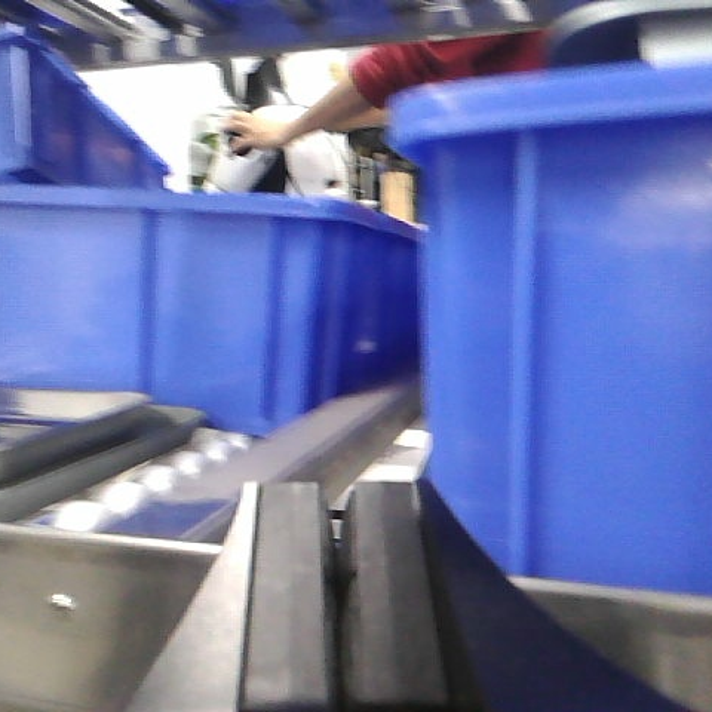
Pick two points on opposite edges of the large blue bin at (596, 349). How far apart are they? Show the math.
Physical size ≈ 15.8 cm
Edges: (596, 68), (596, 580)
Size in the image = 580 - 68 = 512 px
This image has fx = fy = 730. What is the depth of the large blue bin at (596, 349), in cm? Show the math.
Depth = focal length × physical size / size in the image = 730 × 15.8 / 512 = 22.5 cm
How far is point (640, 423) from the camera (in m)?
0.231
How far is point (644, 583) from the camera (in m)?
0.234
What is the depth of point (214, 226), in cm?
53.0
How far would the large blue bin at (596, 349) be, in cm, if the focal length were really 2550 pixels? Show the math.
Depth = focal length × physical size / size in the image = 2550 × 15.8 / 512 = 78.7 cm
